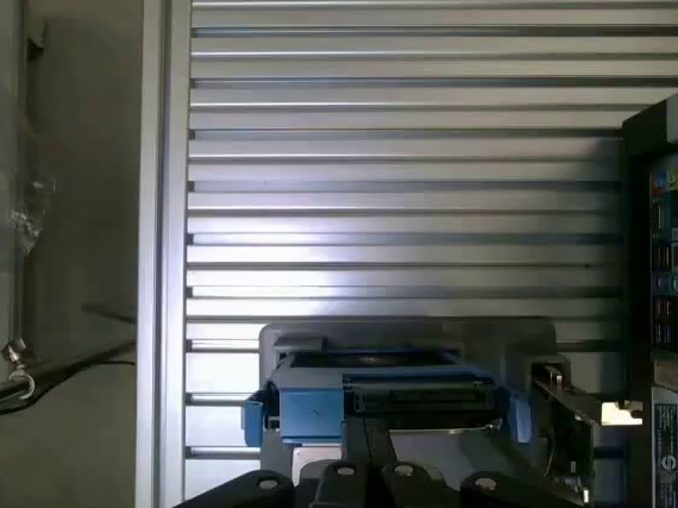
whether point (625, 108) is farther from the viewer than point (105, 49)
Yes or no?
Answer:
no
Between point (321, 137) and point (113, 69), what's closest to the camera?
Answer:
point (321, 137)
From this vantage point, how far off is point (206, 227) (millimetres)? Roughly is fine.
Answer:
approximately 351 millimeters
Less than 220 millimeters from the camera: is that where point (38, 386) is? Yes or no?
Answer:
no
